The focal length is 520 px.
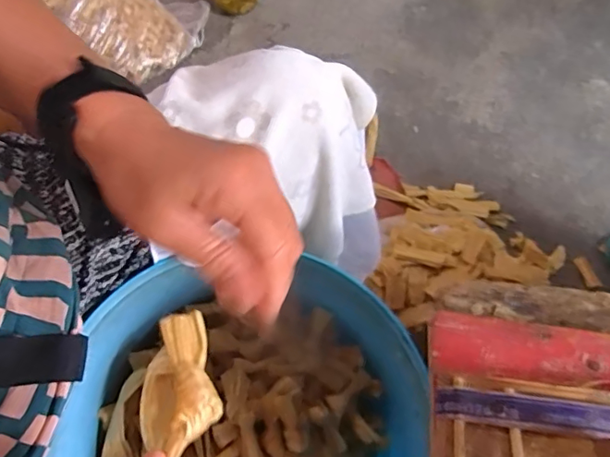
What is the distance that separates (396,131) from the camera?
3.025 ft

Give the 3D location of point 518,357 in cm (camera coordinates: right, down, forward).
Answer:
(13.0, 7.9, 34.9)

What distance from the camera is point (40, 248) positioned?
0.358 meters

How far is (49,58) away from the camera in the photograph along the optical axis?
0.932 ft

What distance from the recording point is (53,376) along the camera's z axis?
1.101 feet

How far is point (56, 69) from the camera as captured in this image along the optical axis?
28.1 centimetres

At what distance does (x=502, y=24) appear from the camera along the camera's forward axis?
3.442 feet

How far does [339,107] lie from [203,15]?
722 mm

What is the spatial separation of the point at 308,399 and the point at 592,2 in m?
1.027

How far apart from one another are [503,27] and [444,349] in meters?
0.901

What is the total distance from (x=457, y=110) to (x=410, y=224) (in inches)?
10.93

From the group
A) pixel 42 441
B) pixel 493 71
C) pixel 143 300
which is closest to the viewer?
pixel 42 441

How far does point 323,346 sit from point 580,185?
0.620 metres

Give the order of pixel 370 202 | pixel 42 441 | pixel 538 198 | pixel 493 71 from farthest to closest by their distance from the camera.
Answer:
pixel 493 71 > pixel 538 198 > pixel 370 202 > pixel 42 441

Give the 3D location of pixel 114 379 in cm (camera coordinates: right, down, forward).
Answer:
(-18.7, 14.6, 50.3)

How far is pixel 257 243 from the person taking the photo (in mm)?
244

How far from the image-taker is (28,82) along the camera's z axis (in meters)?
0.286

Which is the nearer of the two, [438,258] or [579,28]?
[438,258]

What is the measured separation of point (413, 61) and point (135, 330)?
741 mm

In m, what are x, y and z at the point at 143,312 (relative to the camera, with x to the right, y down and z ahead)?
(-0.153, 0.078, 0.483)

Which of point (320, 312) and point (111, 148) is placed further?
point (320, 312)

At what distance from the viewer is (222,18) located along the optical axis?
3.386 ft

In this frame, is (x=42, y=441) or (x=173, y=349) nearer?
(x=173, y=349)
